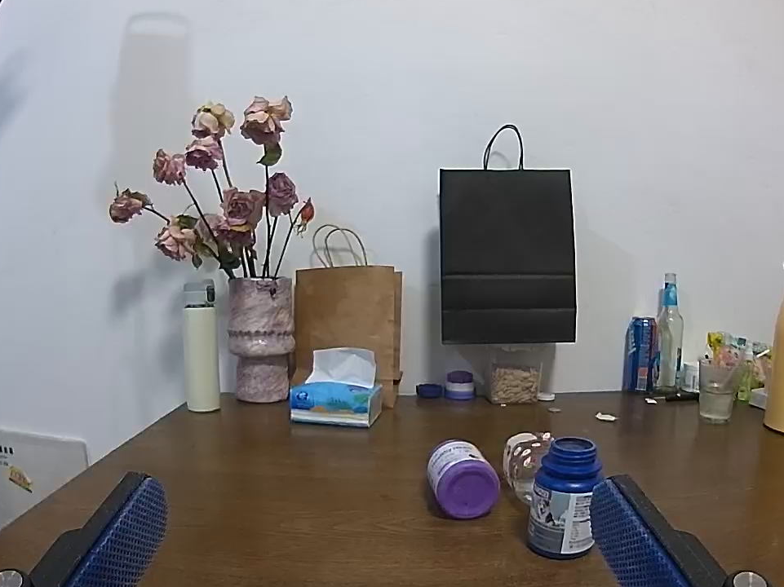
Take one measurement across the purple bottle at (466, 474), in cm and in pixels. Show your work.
Real span ≈ 6.1 cm
Endpoints: (436, 500), (485, 460)
Apparent span = √((485 − 436)² + (500 − 460)²) = 63 px
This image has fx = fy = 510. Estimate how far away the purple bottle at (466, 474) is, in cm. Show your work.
Depth = focal length × real span ÷ apparent span = 510 × 6.1 ÷ 63 = 49.4 cm
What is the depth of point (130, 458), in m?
0.603
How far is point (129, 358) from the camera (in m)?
1.051
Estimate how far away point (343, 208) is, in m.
1.008
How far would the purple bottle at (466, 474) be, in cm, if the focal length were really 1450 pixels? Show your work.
Depth = focal length × real span ÷ apparent span = 1450 × 6.1 ÷ 63 = 140.4 cm
